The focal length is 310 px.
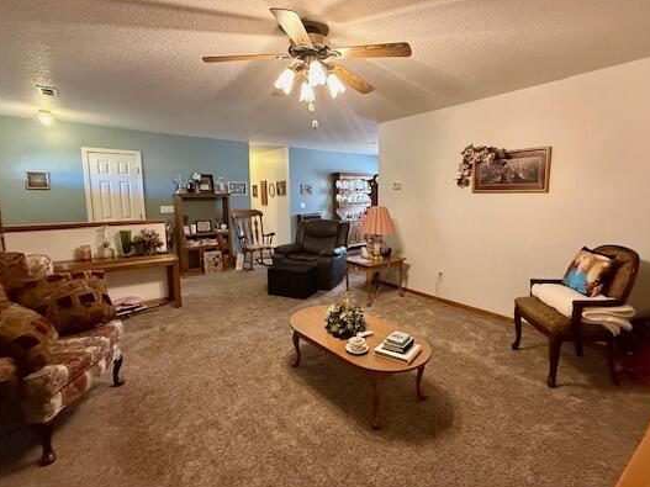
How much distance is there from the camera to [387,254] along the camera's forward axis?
14.0 feet

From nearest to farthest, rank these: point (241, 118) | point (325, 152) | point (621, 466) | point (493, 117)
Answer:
1. point (621, 466)
2. point (493, 117)
3. point (241, 118)
4. point (325, 152)

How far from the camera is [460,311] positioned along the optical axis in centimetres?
368

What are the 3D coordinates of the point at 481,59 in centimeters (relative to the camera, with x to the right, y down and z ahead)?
(124, -145, 232)

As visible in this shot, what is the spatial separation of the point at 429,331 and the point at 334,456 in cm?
178

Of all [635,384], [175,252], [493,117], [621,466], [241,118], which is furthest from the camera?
[175,252]

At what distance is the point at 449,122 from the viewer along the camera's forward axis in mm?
3654

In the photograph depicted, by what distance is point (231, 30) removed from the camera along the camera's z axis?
1999 mm

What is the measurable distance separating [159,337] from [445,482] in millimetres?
2739

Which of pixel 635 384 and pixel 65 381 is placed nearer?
pixel 65 381

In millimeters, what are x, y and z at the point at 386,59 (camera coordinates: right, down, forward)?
(500, -1468, 2396)

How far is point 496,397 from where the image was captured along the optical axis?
2.12 meters

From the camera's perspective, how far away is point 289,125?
4.71 m

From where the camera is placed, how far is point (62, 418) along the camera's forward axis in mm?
2123

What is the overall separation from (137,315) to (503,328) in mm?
4014

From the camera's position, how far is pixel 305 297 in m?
4.25

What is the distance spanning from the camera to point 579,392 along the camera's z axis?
2128 millimetres

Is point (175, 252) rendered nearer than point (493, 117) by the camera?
No

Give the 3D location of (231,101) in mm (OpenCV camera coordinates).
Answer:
(-1027, -1595, 3515)

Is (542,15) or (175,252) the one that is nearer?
(542,15)

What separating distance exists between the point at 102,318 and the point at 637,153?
14.1 ft

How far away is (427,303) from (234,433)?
2.75m

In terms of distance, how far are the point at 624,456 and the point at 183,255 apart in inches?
226
